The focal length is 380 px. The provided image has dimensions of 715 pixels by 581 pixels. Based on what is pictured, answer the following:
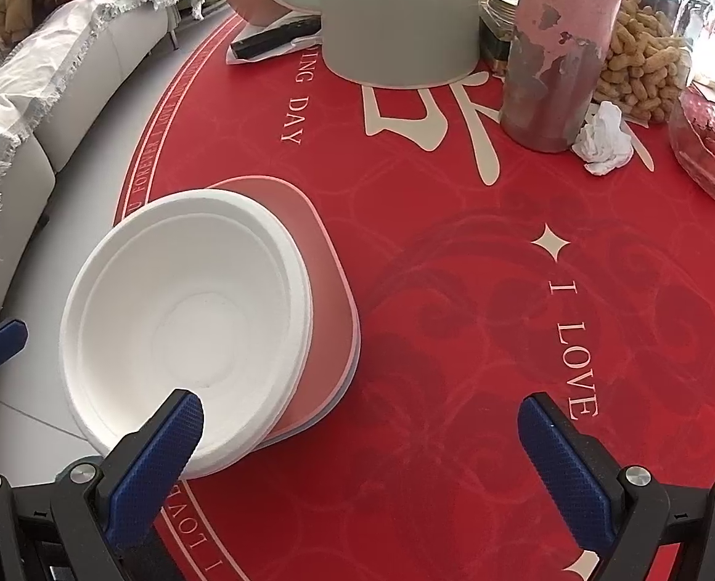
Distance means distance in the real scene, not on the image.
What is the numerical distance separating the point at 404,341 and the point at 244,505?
121 millimetres

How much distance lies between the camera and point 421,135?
267mm

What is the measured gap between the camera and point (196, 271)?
0.188m

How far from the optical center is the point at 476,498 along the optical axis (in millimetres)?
159

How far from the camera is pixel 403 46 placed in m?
0.267

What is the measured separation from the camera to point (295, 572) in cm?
14.9

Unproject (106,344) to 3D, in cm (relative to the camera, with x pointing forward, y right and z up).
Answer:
(16.4, -12.9, -2.8)

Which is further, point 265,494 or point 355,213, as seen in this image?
point 355,213

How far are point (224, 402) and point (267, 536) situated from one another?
0.239 ft

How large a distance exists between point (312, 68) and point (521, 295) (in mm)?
285

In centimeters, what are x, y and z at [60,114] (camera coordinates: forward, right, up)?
(69.2, -78.5, 46.0)

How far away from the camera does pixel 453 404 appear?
0.595ft

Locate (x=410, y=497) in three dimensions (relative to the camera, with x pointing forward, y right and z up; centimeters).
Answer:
(16.3, 2.5, -10.0)

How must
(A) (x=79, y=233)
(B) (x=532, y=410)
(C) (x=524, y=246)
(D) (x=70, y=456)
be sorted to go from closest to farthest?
(B) (x=532, y=410) < (C) (x=524, y=246) < (D) (x=70, y=456) < (A) (x=79, y=233)

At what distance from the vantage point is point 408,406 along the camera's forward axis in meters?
0.183

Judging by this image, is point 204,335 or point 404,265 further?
point 404,265

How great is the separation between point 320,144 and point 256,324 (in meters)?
0.157

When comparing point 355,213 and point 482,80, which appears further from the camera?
point 482,80

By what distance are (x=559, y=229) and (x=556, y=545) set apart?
0.189 m

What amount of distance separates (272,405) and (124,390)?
0.307ft

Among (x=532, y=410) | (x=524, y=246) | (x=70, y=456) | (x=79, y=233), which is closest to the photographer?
(x=532, y=410)

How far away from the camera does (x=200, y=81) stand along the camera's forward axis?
341mm

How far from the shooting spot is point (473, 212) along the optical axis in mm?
231
